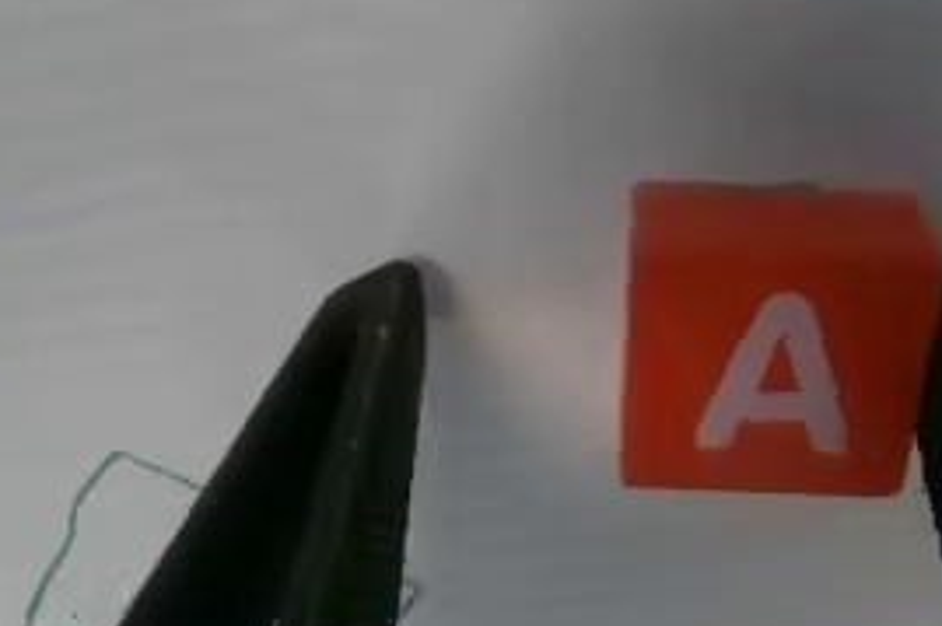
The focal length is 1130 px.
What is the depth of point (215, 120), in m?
0.117
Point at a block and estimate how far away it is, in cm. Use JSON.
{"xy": [786, 281], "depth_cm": 10.4}
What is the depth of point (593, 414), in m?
0.132
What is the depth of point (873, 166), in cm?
11.7
